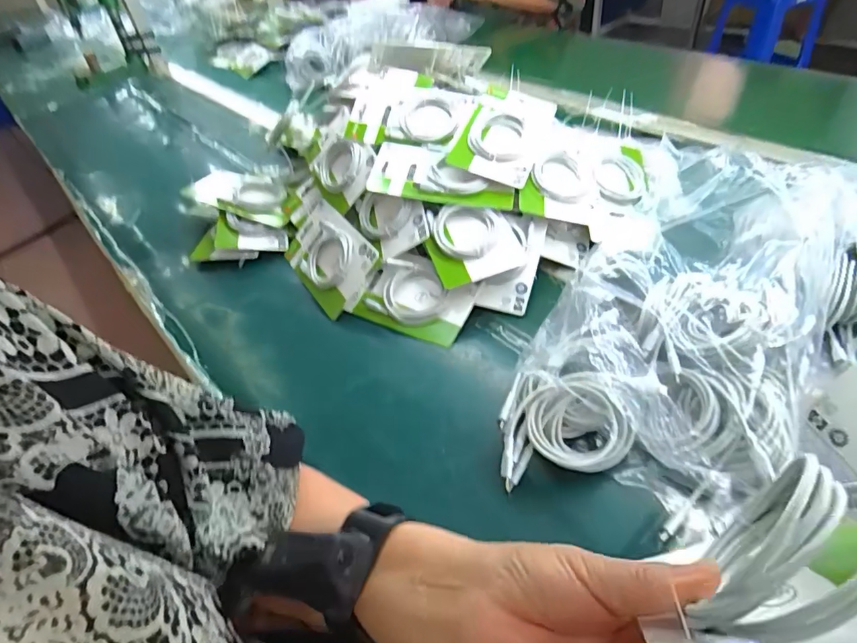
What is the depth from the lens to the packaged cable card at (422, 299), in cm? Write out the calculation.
Edges: (373, 277), (464, 323)
Physical size parallel to the image plane ≈ 12.2 cm
Size in pixels = √((464 − 373)² + (323 − 277)²) = 102 px
Focal length ≈ 500 px
Distance = focal length × physical size ÷ size in pixels = 500 × 12.2 ÷ 102 = 59.8 cm
